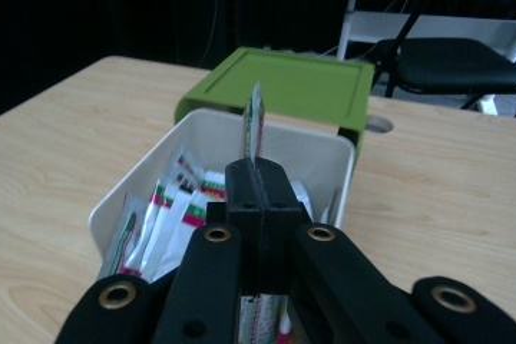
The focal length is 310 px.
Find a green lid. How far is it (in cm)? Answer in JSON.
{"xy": [290, 79], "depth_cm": 27.7}
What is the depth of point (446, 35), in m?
1.471
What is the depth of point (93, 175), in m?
0.380
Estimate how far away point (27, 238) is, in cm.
31.1
